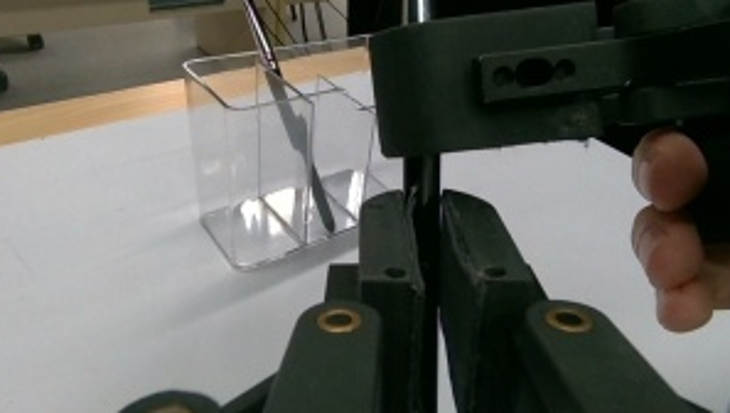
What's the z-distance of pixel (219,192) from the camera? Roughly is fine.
11 inches
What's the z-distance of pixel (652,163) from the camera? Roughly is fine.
5 inches
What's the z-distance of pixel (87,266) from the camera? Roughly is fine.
11 inches
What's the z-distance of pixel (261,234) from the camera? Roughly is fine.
12 inches
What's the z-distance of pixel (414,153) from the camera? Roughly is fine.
4 inches
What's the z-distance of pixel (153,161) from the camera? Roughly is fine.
15 inches
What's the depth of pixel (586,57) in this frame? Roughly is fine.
4 inches
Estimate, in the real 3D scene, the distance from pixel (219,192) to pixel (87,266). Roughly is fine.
3 inches
